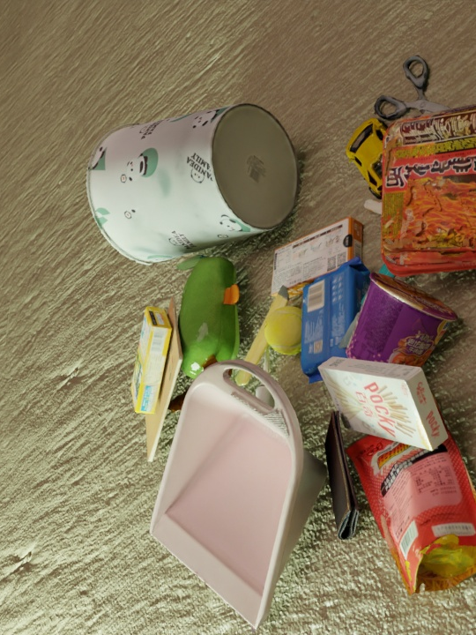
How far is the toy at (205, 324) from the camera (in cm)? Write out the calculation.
Edges: (198, 255), (198, 375)
Real size across the line of sight ≈ 17.6 cm
Size in the image = 375 - 255 = 120 px
Focal length ≈ 810 px
Depth = focal length × real size / size in the image = 810 × 17.6 / 120 = 118.8 cm
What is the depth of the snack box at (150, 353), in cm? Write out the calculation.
Edges: (160, 307), (142, 414)
Real size across the line of sight ≈ 16.1 cm
Size in the image = √((160 - 142)² + (414 - 307)²) = 109 px
Depth = focal length × real size / size in the image = 810 × 16.1 / 109 = 119.6 cm
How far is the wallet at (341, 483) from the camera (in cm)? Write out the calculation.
Edges: (332, 413), (348, 537)
Real size across the line of sight ≈ 14.4 cm
Size in the image = √((348 - 332)² + (537 - 413)²) = 125 px
Depth = focal length × real size / size in the image = 810 × 14.4 / 125 = 93.3 cm
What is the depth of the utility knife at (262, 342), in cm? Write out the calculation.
Edges: (286, 287), (238, 385)
Real size across the line of sight ≈ 14.9 cm
Size in the image = √((286 - 238)² + (385 - 287)²) = 109 px
Depth = focal length × real size / size in the image = 810 × 14.9 / 109 = 110.7 cm
